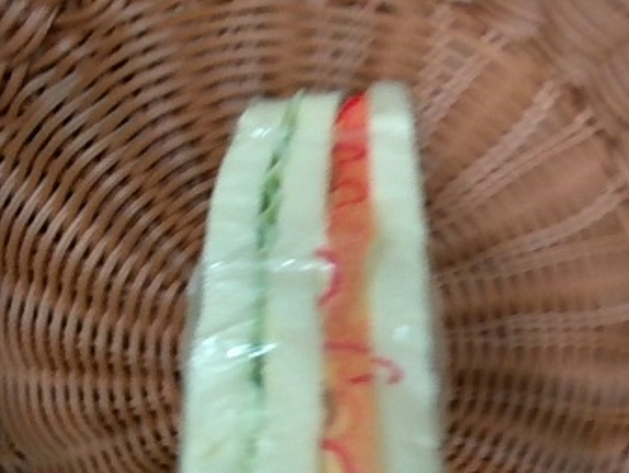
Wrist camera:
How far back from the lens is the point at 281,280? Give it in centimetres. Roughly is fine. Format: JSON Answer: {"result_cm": 16}
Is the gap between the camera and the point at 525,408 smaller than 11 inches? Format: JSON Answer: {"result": true}
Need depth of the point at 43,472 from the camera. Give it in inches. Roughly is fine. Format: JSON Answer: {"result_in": 10}
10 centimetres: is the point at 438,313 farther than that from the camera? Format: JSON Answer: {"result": true}
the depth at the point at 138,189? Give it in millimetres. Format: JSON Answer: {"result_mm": 225}
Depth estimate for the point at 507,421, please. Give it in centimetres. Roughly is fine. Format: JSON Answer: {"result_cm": 22}
